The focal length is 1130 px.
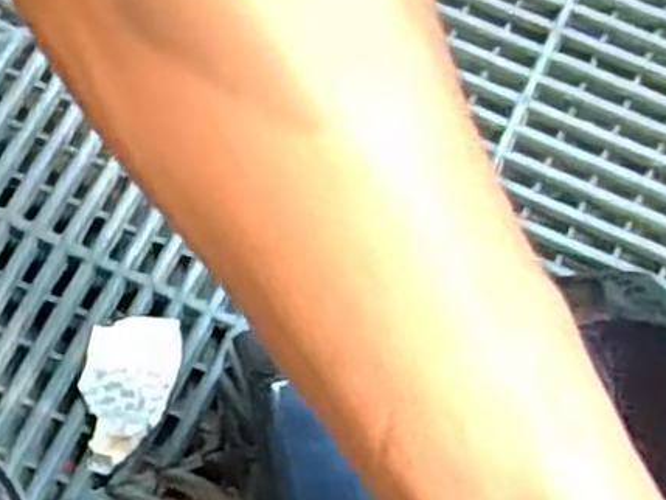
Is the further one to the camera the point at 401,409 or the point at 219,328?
the point at 219,328

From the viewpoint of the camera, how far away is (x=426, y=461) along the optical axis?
0.653 ft

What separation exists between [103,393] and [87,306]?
4.2 cm

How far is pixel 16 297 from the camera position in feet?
1.470

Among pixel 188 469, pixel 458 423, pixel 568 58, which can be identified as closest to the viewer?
pixel 458 423

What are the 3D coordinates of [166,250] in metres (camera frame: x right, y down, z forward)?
(-0.066, 0.000, 0.452)

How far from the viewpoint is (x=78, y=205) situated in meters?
0.461

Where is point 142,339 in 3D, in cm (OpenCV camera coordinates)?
(-7.3, 3.4, 43.2)

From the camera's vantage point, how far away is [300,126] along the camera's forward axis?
196 mm

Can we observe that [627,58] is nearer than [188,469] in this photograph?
No

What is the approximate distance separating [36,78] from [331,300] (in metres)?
0.315

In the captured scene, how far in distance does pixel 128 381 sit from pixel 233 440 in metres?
0.046

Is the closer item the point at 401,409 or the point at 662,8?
the point at 401,409

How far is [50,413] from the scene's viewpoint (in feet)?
1.400

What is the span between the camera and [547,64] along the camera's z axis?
0.483 meters

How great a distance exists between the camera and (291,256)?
20.2 centimetres

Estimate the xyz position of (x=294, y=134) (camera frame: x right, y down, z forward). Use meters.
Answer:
(-0.007, -0.020, 0.197)

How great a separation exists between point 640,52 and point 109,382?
0.263 m

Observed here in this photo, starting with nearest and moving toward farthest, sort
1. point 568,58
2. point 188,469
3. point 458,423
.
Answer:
point 458,423
point 188,469
point 568,58

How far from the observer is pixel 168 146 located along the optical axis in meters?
0.211

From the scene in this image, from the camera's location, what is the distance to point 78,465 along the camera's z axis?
0.415 meters
